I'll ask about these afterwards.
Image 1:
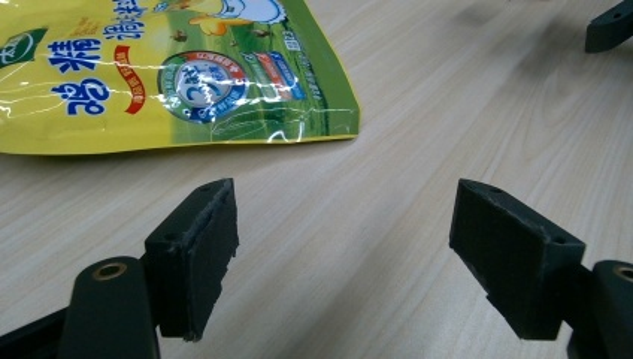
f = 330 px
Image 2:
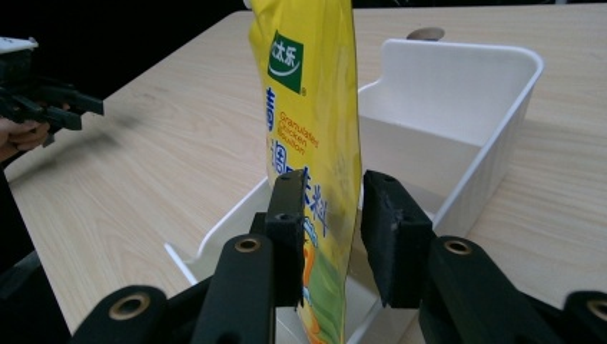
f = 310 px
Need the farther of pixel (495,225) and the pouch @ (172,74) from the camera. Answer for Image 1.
The pouch @ (172,74)

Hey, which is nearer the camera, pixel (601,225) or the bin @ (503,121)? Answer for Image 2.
The bin @ (503,121)

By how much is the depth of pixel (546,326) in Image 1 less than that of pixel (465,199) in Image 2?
9.3 centimetres

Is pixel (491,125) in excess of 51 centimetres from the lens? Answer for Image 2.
No

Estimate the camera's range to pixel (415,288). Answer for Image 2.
7.6 centimetres

